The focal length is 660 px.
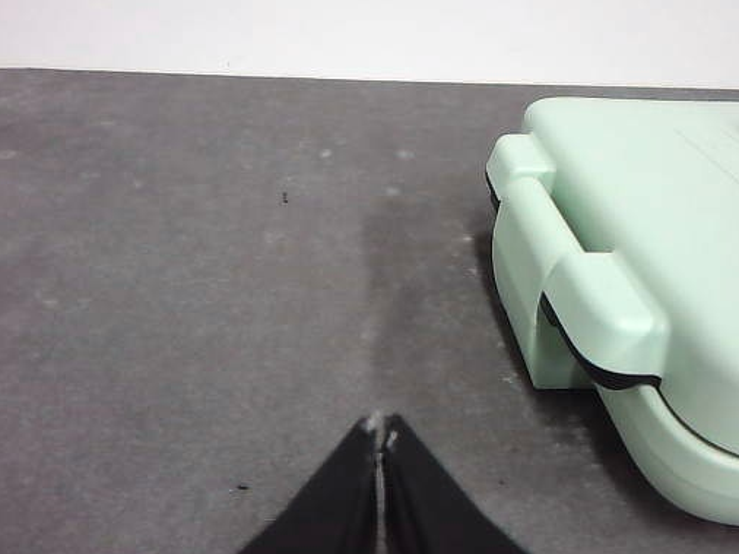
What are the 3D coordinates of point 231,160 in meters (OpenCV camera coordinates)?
(-0.106, -0.090, 0.511)

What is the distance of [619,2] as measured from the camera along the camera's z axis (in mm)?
674

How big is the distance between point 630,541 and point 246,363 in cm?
17.9

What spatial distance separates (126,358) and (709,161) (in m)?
0.291

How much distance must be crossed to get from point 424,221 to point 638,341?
0.233m

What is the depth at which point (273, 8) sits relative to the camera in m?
0.658

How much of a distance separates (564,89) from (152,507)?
0.608 meters

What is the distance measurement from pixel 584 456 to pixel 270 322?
0.538ft

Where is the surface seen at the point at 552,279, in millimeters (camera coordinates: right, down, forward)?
(73, 1, 265)

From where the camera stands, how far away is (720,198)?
0.926 feet

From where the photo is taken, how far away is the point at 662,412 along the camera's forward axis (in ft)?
0.723

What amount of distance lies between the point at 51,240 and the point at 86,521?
213 mm

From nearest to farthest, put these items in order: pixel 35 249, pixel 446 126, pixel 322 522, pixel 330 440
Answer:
pixel 322 522 → pixel 330 440 → pixel 35 249 → pixel 446 126

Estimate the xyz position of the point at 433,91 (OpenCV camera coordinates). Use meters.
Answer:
(0.065, -0.189, 0.674)

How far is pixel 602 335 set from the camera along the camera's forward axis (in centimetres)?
22.7

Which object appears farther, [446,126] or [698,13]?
[698,13]

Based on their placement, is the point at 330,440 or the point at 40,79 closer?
the point at 330,440

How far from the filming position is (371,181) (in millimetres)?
488

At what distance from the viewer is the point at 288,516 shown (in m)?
0.086

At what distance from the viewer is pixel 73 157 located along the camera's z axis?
504 millimetres

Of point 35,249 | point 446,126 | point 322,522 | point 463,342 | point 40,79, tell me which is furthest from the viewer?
point 40,79

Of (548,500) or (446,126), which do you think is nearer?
(548,500)

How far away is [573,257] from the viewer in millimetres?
259
